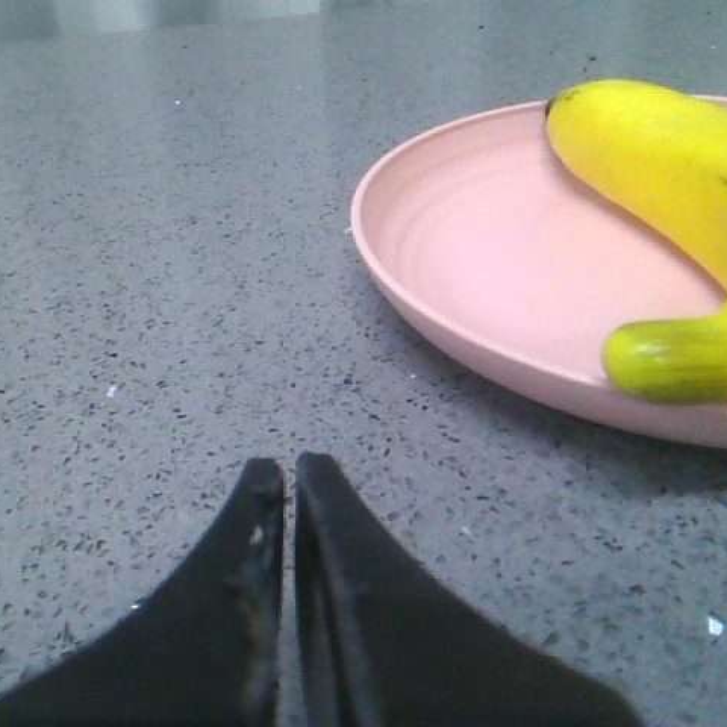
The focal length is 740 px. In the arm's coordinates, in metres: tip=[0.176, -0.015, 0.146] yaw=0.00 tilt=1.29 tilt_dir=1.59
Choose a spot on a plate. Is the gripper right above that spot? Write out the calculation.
Plate: pixel (480, 258)
Going straight down, the gripper lands at: (286, 692)
Offset right in the image ≈ 0.069 m
Offset up in the image ≈ 0.155 m
Image right, in the arm's axes = (cos(yaw), sin(yaw)) = (cos(0.00), sin(0.00)) = (1.000, 0.000)
Image up, in the arm's axes = (-sin(yaw), cos(yaw)) = (0.000, 1.000)
Move = offset right × image right + offset up × image up = 0.069 × (1.000, 0.000) + 0.155 × (0.000, 1.000) = (0.069, 0.155) m
New position = tip + move = (0.176, -0.015) + (0.069, 0.155) = (0.245, 0.140) m
Distance to move = √(0.069² + 0.155²) = 0.170 m
Lined up (within 0.02 m)? 0.170 ≥ 0.02, so no
